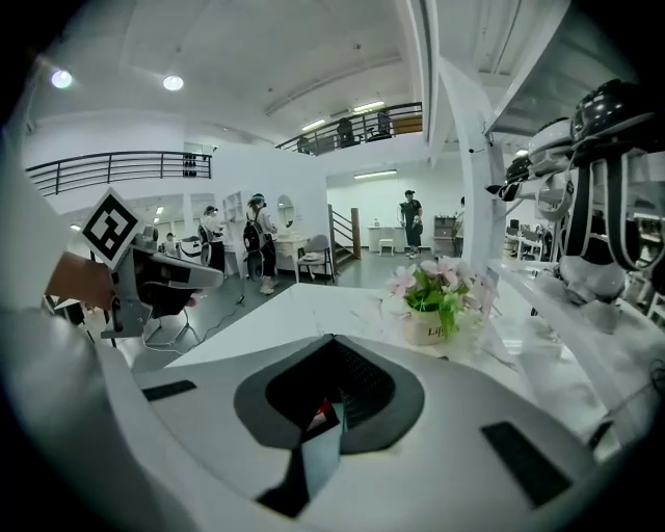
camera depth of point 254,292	2.513 m
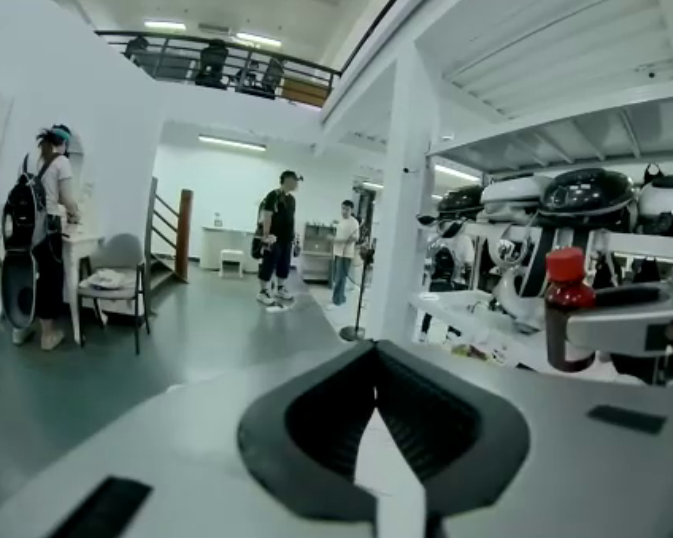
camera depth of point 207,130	3.820 m
